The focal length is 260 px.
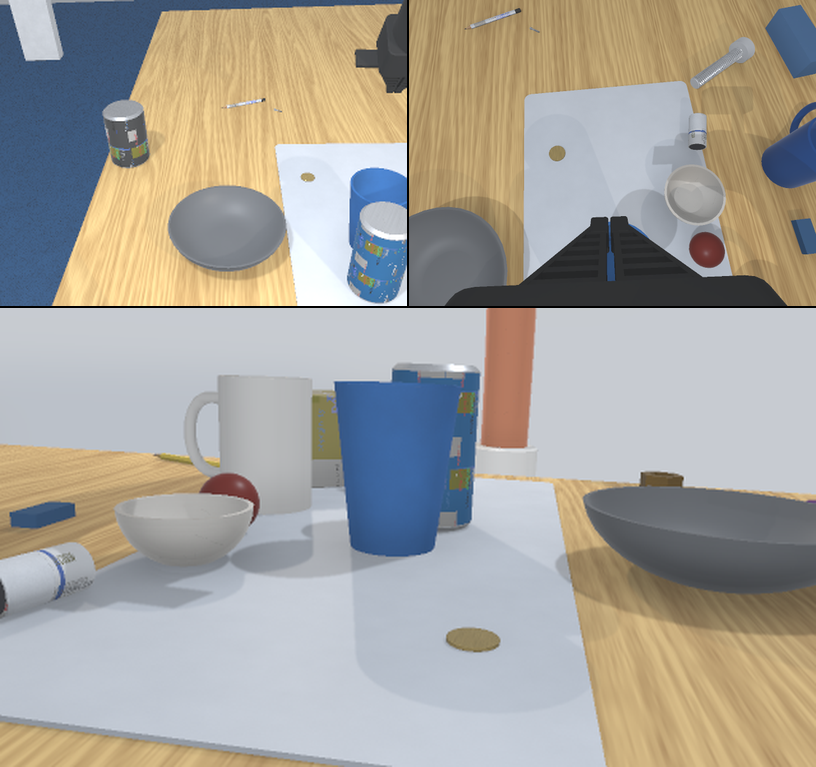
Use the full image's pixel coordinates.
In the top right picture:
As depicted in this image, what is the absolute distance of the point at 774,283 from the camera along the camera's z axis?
1.114 ft

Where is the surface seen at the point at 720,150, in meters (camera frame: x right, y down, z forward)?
(0.166, -0.003, 0.401)

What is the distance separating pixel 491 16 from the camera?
19.24 inches

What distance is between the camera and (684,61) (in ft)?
1.501

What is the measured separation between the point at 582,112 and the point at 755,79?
0.299 metres

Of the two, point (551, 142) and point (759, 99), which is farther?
point (759, 99)

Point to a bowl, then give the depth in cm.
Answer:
(694,194), 37.2 cm

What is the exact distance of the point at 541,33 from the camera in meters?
0.476

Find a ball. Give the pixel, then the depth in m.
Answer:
(707, 249), 0.311 m

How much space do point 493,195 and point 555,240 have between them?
0.111 meters

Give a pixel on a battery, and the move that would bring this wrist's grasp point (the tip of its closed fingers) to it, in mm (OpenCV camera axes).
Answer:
(697, 131), offset (125, -67, 253)

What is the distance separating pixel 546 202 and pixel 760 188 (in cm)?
31.1

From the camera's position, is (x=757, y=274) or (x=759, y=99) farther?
(x=759, y=99)

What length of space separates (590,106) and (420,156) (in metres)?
0.267

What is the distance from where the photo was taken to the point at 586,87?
0.438m

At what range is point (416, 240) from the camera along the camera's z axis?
33.8 cm

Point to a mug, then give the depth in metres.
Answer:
[793, 154], 0.327 metres

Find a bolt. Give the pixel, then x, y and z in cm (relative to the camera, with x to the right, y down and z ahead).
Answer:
(736,54), at (20.4, -16.2, 43.0)

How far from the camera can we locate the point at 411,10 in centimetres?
49.1

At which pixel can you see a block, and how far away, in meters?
(805,235), 0.350 meters

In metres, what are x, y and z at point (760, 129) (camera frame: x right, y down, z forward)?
(0.233, -0.037, 0.414)

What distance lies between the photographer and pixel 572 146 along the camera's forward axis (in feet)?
1.311

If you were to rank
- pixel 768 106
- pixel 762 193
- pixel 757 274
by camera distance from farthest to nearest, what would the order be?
pixel 768 106 > pixel 762 193 > pixel 757 274
